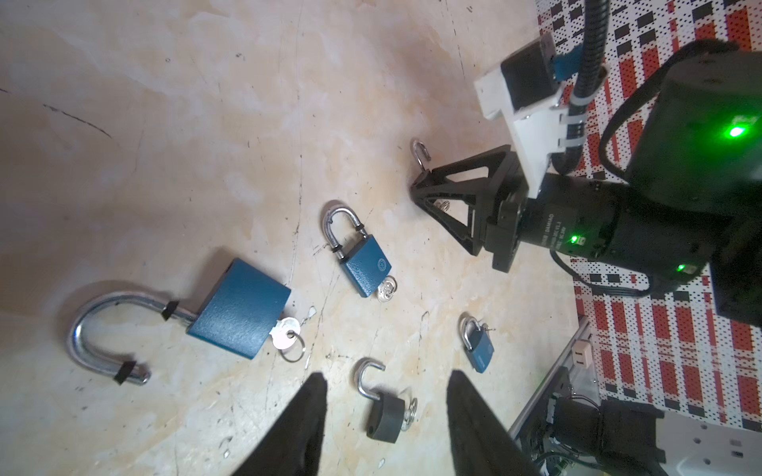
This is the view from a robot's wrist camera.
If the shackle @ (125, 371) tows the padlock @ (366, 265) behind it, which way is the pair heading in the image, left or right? left
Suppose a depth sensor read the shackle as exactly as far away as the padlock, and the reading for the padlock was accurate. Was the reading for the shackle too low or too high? too high
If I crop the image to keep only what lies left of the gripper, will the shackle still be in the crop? yes
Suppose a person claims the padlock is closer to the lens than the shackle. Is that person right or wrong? wrong
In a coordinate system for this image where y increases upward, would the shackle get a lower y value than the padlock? yes
